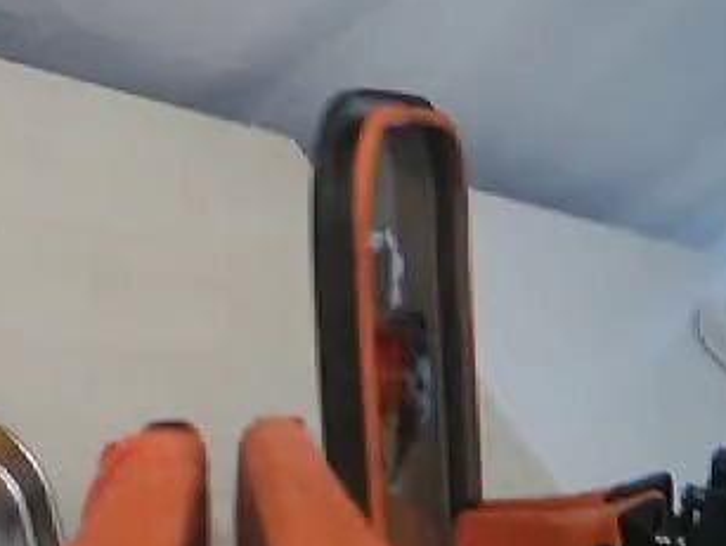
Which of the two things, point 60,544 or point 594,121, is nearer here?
point 60,544

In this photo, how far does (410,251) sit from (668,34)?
109.2cm

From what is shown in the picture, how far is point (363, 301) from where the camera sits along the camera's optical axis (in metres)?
0.326

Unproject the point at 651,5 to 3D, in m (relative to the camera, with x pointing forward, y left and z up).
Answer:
(1.341, -0.318, 0.299)

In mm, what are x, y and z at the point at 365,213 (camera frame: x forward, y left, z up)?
(326, -1, 16)

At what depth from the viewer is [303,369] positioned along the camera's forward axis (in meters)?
0.809

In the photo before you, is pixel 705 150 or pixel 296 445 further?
pixel 705 150

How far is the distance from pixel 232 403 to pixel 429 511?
319mm

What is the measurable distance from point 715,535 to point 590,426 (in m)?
0.711

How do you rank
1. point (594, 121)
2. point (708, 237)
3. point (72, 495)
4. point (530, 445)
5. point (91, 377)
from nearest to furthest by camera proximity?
point (72, 495), point (91, 377), point (530, 445), point (594, 121), point (708, 237)

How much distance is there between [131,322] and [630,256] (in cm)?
107.3

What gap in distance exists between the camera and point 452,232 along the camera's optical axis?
41.2cm

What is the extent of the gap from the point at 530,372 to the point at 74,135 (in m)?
0.491

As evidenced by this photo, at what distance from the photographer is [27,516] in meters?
0.466

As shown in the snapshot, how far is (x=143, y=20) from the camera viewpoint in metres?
0.937

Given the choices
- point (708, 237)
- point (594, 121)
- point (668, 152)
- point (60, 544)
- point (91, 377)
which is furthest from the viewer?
point (708, 237)

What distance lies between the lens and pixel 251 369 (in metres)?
0.762

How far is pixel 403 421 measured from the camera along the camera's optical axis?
0.400 metres

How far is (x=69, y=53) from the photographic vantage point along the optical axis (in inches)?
36.42

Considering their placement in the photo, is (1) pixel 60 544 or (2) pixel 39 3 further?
(2) pixel 39 3

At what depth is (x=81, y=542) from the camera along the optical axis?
90mm

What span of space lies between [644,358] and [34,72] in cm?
79.6

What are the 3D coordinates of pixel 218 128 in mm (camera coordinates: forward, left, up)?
(997, 124, 125)
